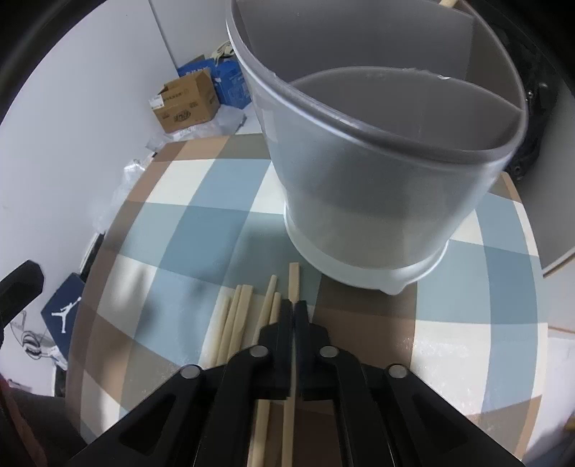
Query: which is deeper the spot at (214, 349) or the spot at (177, 267)
Result: It's the spot at (177, 267).
Query: What distance is the spot at (168, 146) from the camera at?
Result: Looks like 236 millimeters.
Query: How much distance separates the camera from the spot at (406, 282)?
Result: The spot at (406, 282) sits about 108 millimeters away.
